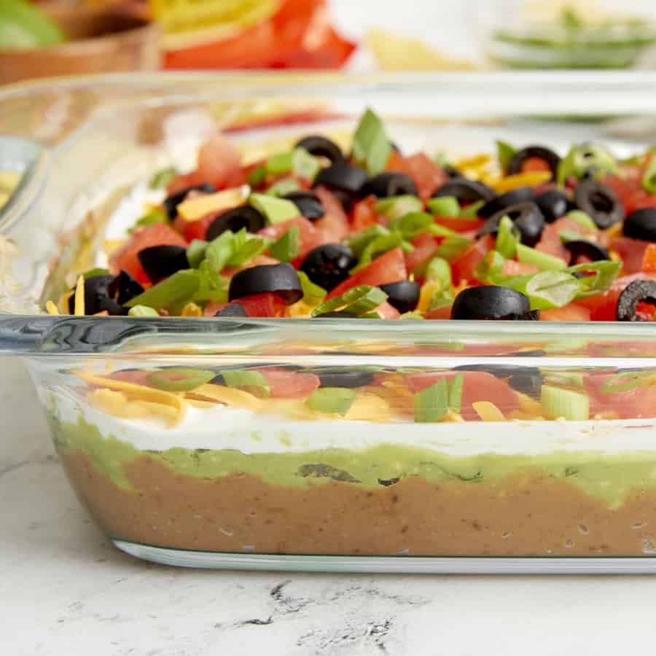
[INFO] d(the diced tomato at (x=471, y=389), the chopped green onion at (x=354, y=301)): 5 centimetres
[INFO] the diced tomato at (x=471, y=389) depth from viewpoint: 29 centimetres
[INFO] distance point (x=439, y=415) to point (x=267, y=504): 3 centimetres
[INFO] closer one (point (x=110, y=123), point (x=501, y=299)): Point (x=501, y=299)
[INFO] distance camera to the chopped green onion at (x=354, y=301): 33 centimetres
